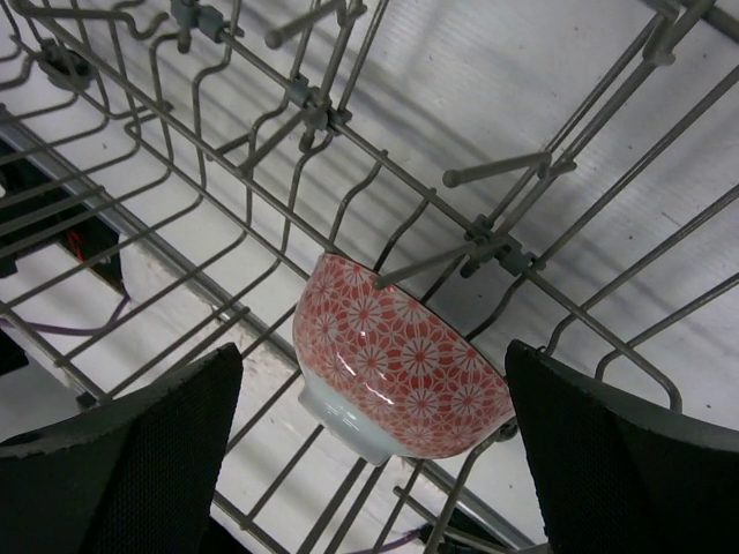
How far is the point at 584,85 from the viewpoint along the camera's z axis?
0.186m

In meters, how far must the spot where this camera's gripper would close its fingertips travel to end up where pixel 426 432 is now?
0.052

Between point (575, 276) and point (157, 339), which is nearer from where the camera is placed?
point (575, 276)

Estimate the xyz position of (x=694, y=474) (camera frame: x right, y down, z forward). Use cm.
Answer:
(4.3, 2.6, 6.1)

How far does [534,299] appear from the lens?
0.826ft

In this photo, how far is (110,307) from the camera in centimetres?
57.3

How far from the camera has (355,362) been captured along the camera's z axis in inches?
6.82

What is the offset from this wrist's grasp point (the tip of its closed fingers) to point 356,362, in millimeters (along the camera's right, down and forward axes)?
(-7, 12, 24)

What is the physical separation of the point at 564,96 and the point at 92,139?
393mm

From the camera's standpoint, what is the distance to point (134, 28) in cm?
29.3

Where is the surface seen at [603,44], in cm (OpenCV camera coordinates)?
(8.8, -9.4, 17.5)

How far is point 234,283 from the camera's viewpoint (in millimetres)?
399

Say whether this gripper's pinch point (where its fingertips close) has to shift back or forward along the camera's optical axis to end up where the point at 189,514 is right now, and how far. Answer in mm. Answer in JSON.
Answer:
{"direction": "back", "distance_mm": 44}

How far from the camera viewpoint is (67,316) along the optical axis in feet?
2.225

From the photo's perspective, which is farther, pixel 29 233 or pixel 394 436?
pixel 29 233

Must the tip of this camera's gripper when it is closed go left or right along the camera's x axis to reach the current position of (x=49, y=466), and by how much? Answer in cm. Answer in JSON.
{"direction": "left", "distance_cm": 4.3}

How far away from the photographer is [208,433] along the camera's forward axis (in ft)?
0.383

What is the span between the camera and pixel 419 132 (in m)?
0.235

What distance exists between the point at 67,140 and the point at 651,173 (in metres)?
0.445

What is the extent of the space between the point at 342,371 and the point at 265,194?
12.3 centimetres

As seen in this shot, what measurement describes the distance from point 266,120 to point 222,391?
0.649 feet

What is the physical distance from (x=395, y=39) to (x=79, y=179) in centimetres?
37.4

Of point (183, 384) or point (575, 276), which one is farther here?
point (575, 276)

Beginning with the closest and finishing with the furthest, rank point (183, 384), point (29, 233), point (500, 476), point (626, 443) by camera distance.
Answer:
point (626, 443), point (183, 384), point (500, 476), point (29, 233)

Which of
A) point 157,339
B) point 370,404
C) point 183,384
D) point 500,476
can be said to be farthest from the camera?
point 157,339

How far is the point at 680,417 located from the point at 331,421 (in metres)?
0.136

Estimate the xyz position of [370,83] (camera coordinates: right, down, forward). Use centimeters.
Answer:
(-0.5, -10.4, 23.5)
